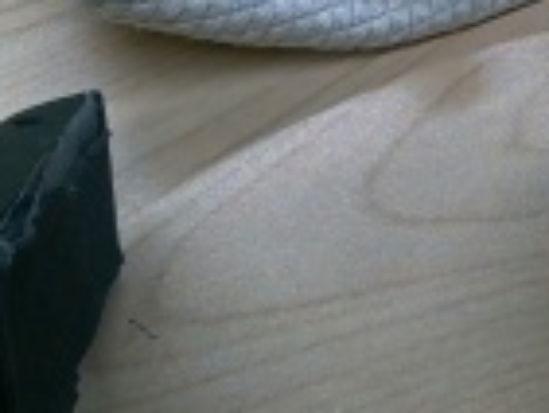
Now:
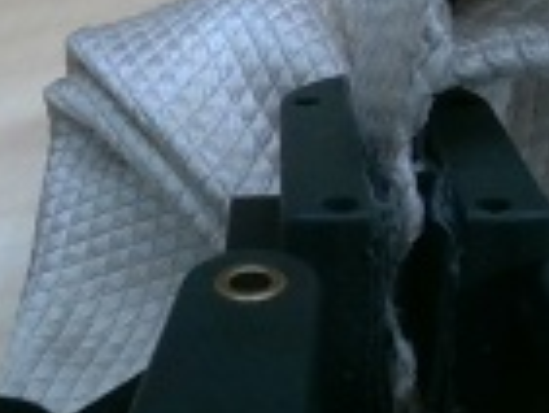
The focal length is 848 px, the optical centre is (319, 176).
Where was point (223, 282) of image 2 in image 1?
on the gripper
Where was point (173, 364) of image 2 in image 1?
on the gripper
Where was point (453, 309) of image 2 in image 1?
on the gripper
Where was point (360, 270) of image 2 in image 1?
on the gripper
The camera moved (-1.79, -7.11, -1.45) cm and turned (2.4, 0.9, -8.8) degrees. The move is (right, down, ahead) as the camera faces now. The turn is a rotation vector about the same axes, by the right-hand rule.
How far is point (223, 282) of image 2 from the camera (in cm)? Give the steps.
Same point in image 1: it moves with the camera, so can't triangulate
Depth by eye: about 7.5 cm
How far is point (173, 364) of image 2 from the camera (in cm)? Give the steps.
Same point in image 1: it moves with the camera, so can't triangulate
Depth by eye: about 6.5 cm
